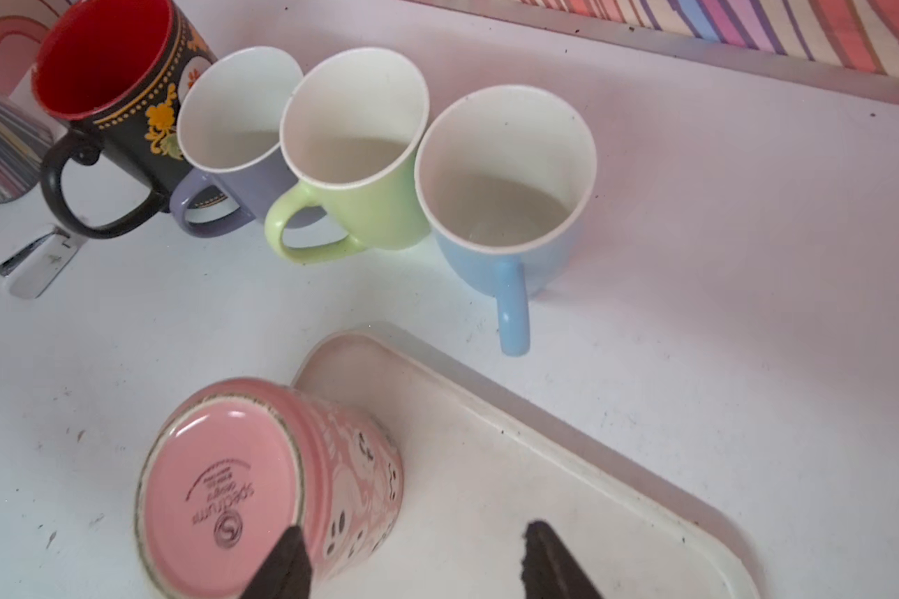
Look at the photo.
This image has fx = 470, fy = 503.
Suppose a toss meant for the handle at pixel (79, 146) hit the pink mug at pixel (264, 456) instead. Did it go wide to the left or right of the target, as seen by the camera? right
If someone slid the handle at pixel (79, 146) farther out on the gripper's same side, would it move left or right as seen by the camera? left
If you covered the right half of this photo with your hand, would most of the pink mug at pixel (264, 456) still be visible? yes
